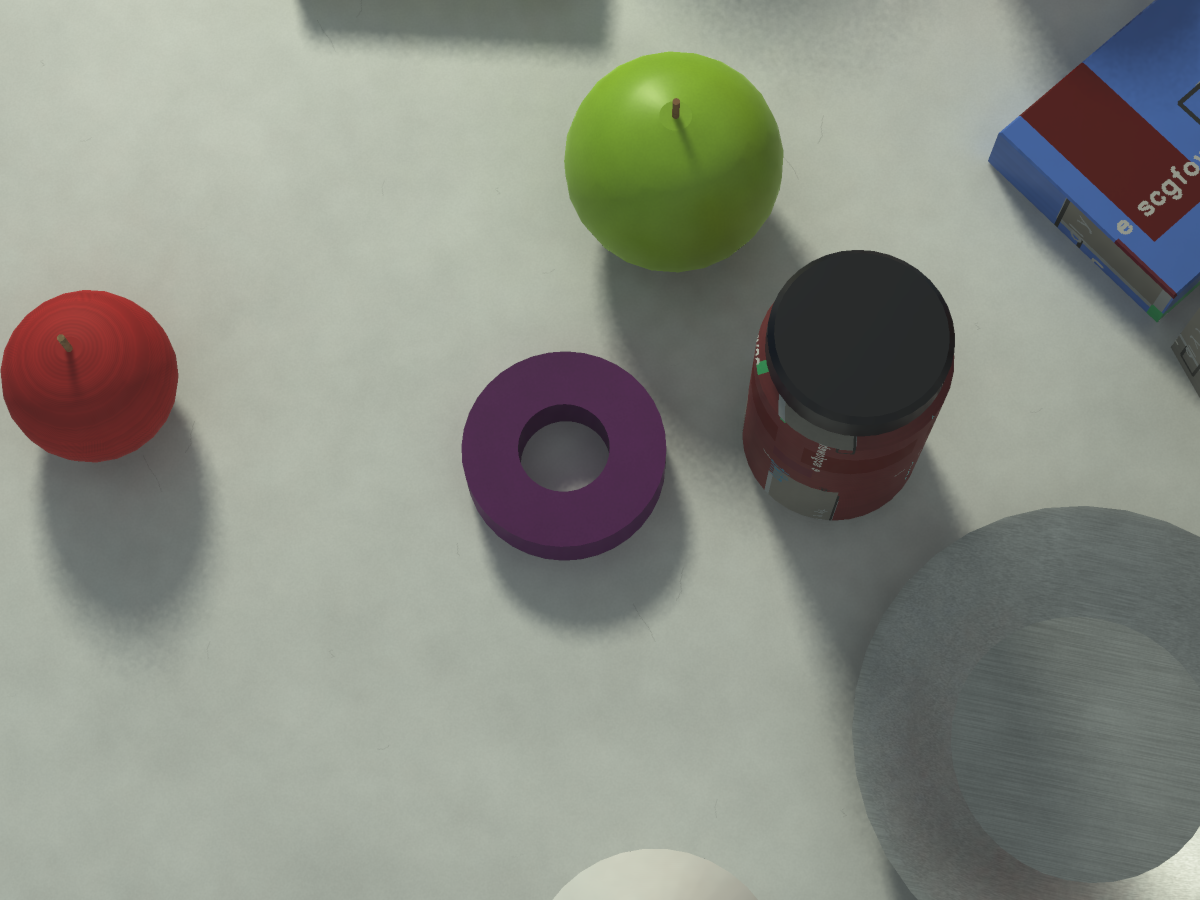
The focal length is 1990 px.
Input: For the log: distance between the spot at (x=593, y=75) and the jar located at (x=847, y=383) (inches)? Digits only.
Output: 8.3
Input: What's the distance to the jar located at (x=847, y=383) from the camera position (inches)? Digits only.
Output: 23.8
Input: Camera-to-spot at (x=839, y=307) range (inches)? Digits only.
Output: 24.1
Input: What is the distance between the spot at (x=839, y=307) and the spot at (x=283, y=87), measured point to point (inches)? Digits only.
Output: 10.2
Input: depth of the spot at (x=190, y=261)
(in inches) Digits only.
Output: 29.0
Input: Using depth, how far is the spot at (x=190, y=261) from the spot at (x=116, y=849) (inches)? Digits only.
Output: 8.5
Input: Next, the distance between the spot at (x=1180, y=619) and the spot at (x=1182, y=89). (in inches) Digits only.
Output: 7.7
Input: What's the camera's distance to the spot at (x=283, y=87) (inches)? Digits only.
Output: 29.8
